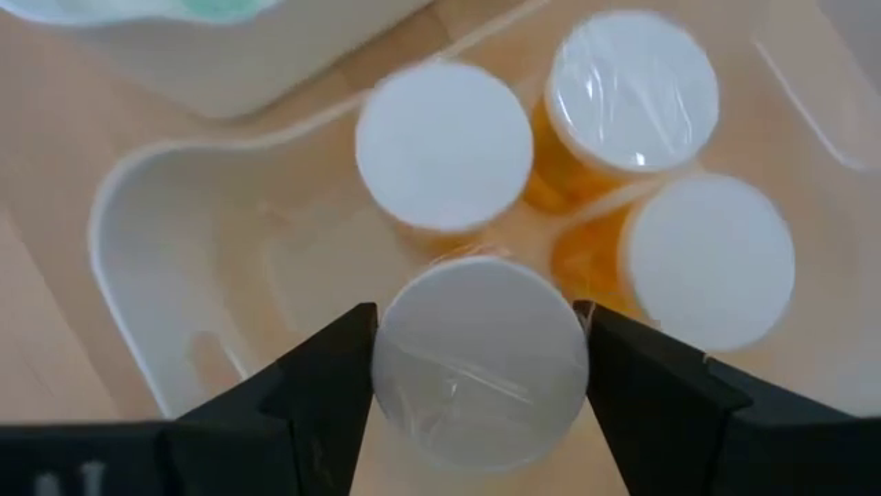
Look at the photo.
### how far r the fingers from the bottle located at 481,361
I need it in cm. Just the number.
2.5

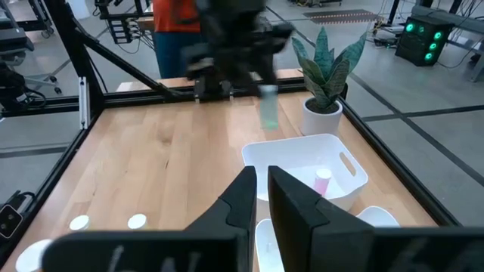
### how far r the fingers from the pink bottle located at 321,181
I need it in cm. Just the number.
35.4

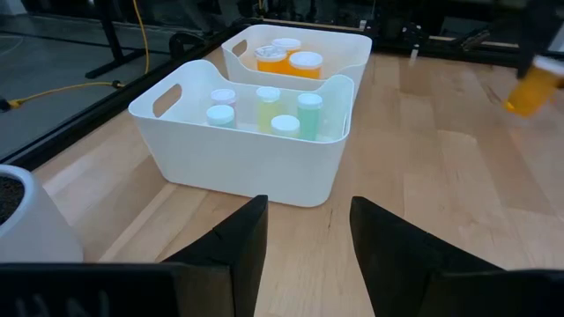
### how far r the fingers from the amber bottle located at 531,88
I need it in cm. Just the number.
40.5

